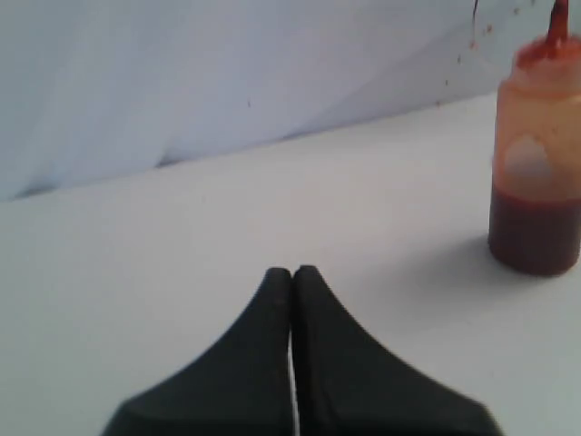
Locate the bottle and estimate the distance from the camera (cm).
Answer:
538,159, 31.4cm
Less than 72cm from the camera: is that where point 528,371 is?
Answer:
Yes
